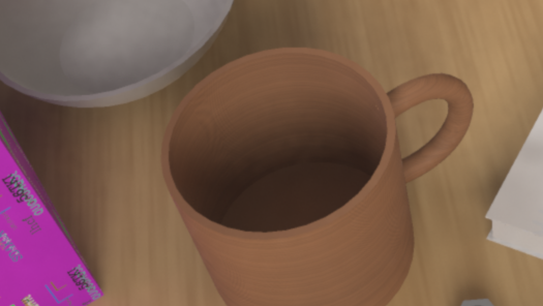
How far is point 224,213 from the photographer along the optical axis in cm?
46.8

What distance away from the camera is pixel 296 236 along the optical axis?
14.45 inches

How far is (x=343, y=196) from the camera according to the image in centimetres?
46.2

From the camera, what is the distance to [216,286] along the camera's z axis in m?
0.439

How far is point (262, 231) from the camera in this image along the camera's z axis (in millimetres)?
460

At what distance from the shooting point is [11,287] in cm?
42.5

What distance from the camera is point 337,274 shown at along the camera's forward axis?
394 mm

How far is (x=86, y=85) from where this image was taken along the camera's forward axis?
0.532 meters

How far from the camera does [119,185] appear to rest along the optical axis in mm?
495

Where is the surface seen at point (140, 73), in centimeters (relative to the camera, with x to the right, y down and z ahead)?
(-6.6, -4.0, 52.9)

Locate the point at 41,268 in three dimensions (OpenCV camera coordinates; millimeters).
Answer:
(-94, 47, 426)
